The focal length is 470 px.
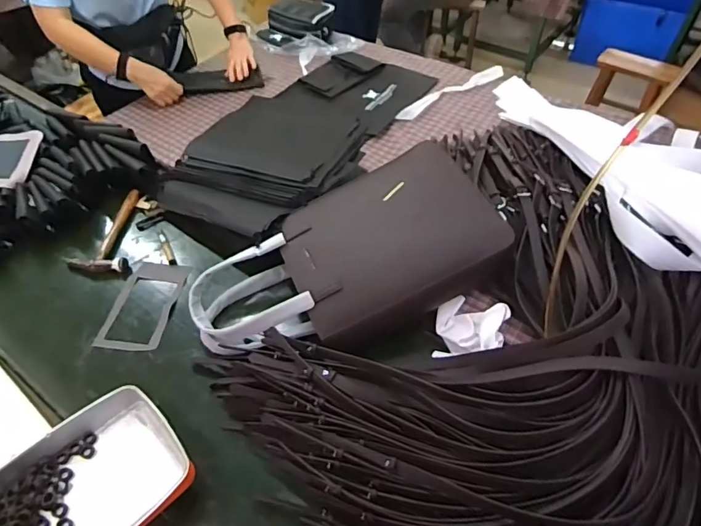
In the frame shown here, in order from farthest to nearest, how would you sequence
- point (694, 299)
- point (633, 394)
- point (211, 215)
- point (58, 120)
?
point (58, 120) > point (211, 215) > point (694, 299) > point (633, 394)

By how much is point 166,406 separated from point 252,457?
18.0cm

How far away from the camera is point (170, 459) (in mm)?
703

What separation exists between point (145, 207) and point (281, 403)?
59.6 cm

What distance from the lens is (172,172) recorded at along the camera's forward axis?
3.562ft

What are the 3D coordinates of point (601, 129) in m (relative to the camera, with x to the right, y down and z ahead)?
(0.541, -0.287, 1.019)

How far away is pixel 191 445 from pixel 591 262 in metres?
0.716

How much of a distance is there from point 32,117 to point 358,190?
0.980 meters

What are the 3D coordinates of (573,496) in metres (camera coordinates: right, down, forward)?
(0.272, 0.284, 0.575)

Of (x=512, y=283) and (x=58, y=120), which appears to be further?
(x=58, y=120)

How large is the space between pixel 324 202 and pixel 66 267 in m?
0.563

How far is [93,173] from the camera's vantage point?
1057 millimetres

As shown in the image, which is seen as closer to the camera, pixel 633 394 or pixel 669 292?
pixel 633 394

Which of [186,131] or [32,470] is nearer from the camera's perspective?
[32,470]

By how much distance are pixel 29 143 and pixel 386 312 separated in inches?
37.54

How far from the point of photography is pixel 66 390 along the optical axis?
0.799 metres

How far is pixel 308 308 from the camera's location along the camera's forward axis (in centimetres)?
78.8

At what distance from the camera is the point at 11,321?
0.915m

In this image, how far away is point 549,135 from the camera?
1.081 meters

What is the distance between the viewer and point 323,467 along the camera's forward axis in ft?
2.211

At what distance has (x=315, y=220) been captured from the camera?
2.881ft

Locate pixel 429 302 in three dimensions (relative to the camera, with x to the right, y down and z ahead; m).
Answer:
(0.133, 0.066, 0.802)

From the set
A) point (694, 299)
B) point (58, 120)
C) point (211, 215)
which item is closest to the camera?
point (694, 299)
